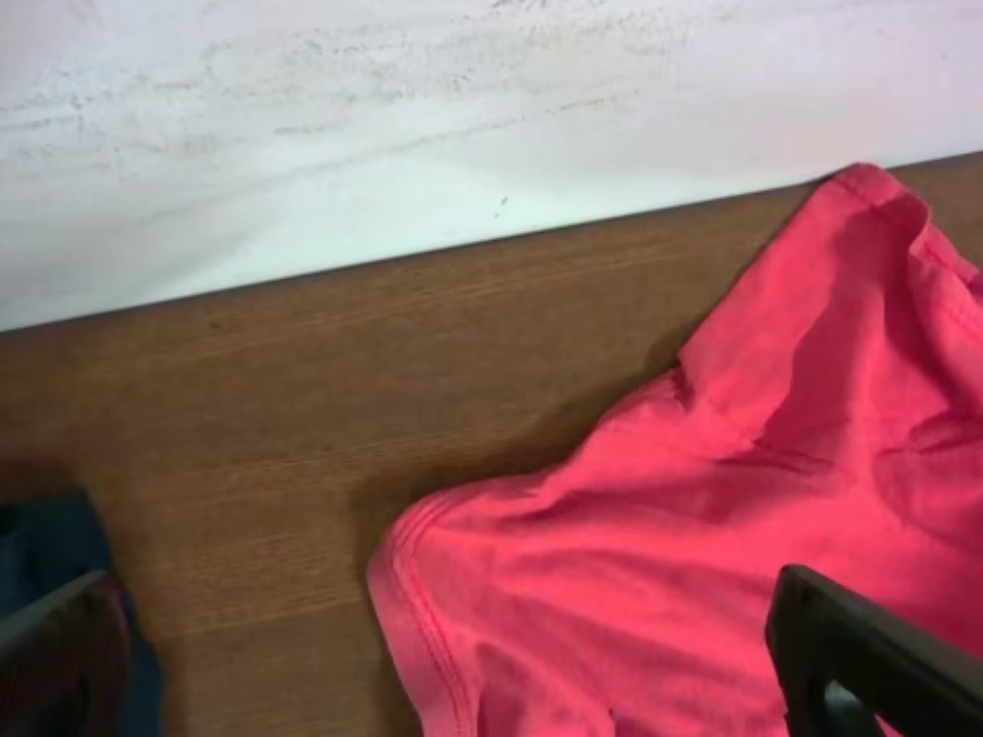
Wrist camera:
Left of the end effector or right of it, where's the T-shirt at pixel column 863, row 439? Right
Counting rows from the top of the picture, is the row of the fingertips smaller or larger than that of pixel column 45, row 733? Smaller
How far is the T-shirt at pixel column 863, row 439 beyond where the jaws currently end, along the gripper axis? 6.9 in
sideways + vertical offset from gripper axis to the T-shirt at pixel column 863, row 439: 7.1 in right / 3.2 in down
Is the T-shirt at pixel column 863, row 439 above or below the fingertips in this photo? Above
